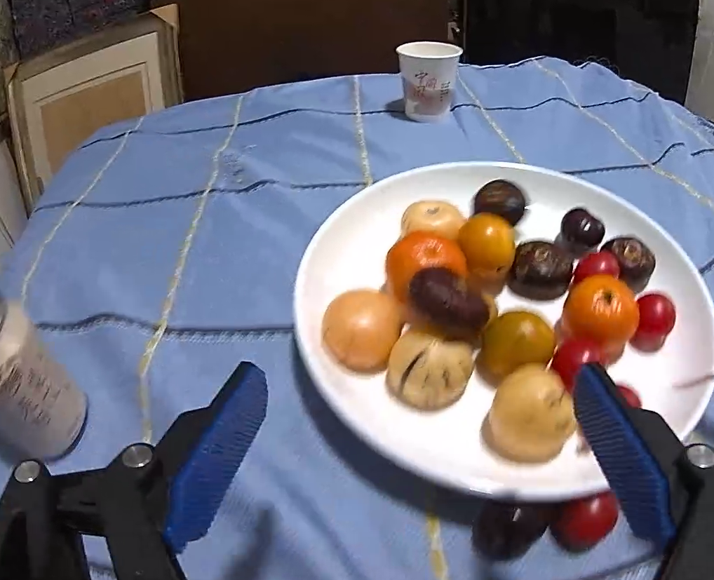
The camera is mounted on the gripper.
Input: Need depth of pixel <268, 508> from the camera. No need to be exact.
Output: 18 cm
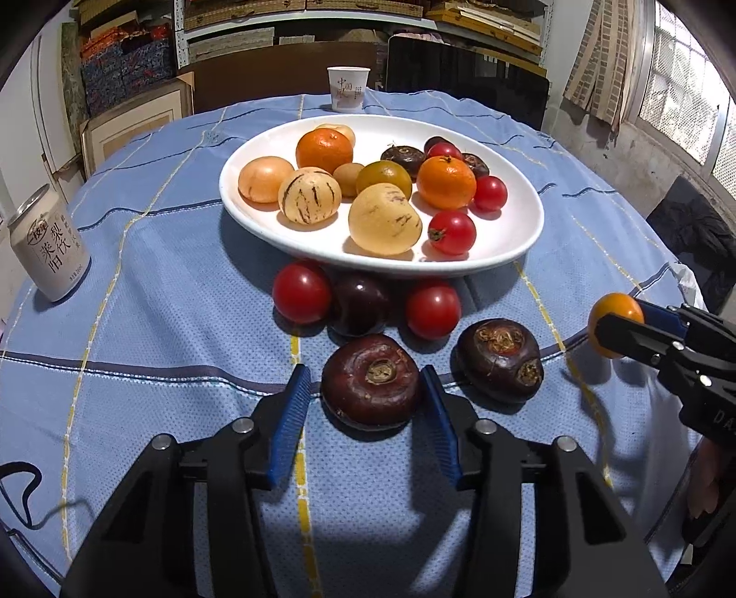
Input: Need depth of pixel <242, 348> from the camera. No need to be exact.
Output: 13 cm
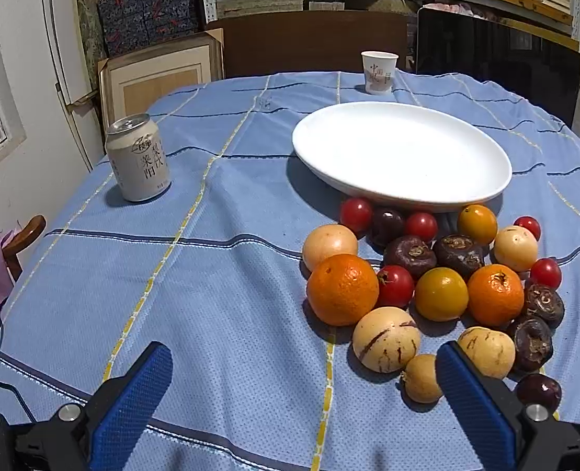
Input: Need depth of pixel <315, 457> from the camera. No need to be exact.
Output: 14 cm
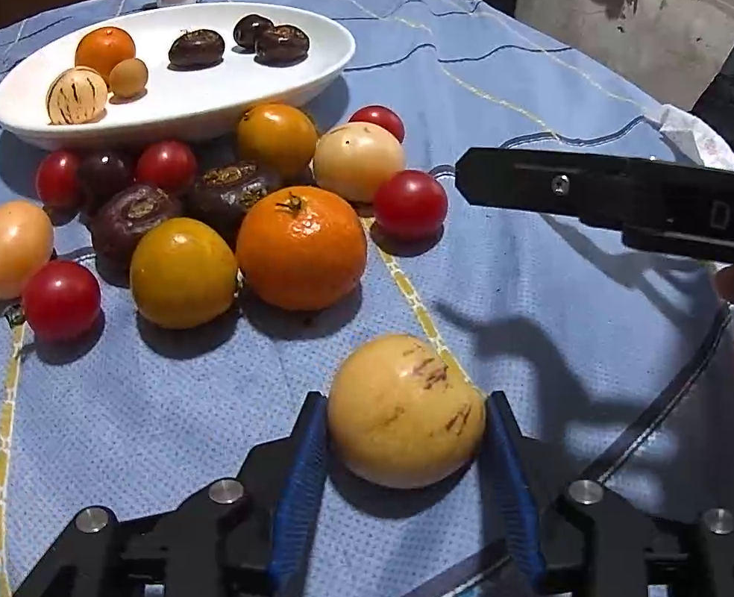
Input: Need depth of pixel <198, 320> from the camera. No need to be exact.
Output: 14 cm
